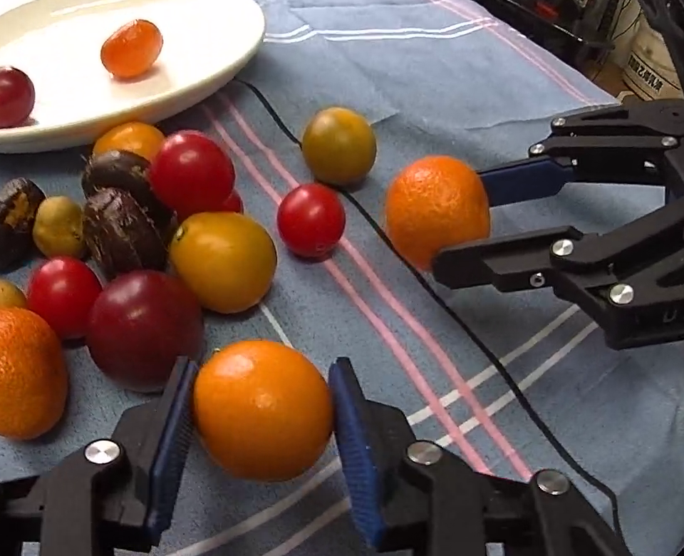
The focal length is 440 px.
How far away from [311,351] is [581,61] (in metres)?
1.177

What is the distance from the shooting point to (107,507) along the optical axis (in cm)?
6.0

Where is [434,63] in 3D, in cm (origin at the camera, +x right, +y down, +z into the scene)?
(8.7, -18.4, 34.6)

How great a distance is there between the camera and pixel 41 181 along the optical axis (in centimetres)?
18.3

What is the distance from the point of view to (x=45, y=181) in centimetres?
18.4

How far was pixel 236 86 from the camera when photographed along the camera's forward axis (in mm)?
254

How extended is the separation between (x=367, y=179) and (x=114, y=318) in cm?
15.4

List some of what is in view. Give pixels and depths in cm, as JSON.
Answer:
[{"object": "yellow-green fruit", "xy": [339, 145], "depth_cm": 20.4}, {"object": "dark red fruit", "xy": [5, 97], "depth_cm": 17.2}, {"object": "blue striped cloth", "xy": [410, 29], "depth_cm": 38.9}, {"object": "small orange", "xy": [263, 410], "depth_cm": 9.8}, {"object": "small mandarin", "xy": [130, 48], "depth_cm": 21.9}, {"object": "white oval plate", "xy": [229, 6], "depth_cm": 28.9}]

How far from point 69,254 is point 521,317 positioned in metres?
0.202

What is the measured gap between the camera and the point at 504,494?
0.076 metres

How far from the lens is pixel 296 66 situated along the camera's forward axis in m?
0.292

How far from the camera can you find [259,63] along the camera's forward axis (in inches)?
11.23

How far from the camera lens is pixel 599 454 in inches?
6.10

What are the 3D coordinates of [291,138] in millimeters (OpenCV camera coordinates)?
(-27, -80, 242)

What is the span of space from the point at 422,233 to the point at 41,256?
0.160 meters

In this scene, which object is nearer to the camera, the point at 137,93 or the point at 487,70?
the point at 137,93

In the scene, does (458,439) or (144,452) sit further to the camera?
(458,439)

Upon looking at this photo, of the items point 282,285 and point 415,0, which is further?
point 415,0
